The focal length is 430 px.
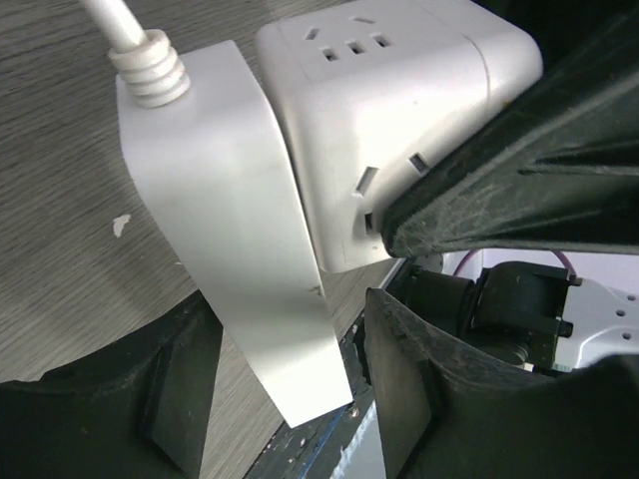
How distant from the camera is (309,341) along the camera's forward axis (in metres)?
0.135

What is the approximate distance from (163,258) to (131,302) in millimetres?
24

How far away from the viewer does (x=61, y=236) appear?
6.16 inches

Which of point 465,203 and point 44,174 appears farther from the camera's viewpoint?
point 44,174

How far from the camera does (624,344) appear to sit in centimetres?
32.4

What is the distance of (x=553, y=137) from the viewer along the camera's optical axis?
9.3 cm

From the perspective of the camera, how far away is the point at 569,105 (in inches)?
3.51

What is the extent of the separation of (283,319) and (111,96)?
115 millimetres

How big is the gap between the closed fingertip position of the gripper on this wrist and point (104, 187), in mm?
89

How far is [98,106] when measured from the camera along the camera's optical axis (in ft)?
0.530

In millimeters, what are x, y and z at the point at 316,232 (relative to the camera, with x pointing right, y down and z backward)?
(-1, -2, -109)

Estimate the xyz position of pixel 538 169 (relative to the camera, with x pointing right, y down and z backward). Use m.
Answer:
(0.049, -0.016, -0.099)

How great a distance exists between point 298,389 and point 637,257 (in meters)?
0.642

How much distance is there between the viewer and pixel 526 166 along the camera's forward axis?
0.322ft

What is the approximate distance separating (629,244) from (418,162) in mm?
62

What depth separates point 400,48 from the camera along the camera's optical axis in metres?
0.095

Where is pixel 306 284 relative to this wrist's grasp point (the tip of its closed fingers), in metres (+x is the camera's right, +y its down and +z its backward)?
(0.006, -0.007, 0.035)

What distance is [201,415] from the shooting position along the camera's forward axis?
11.5 centimetres

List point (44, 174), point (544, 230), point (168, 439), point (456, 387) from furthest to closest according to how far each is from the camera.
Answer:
point (44, 174)
point (544, 230)
point (168, 439)
point (456, 387)

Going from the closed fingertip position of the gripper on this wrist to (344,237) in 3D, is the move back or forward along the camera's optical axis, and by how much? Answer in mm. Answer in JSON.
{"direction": "back", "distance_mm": 39}

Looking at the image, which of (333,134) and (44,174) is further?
(44,174)

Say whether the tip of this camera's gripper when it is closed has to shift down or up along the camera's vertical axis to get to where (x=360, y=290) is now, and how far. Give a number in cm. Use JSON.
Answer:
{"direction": "down", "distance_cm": 2.6}

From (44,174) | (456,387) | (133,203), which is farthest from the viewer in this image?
(133,203)

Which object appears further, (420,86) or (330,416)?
(330,416)

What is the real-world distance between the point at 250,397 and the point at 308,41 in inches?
8.89

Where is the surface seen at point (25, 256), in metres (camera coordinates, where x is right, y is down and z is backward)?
(-0.104, 0.006, -0.147)

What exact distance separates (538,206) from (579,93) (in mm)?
30
